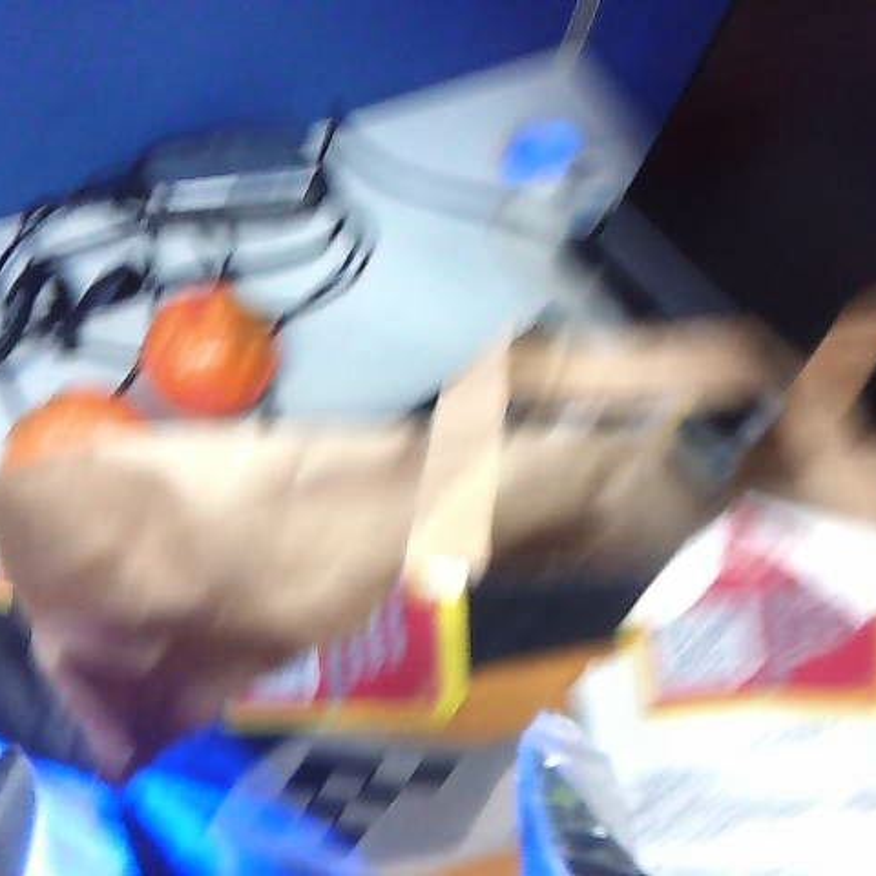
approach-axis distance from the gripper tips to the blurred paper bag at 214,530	12.6cm
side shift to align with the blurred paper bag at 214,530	left by 3.3cm
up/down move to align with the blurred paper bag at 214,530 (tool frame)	down by 6.6cm
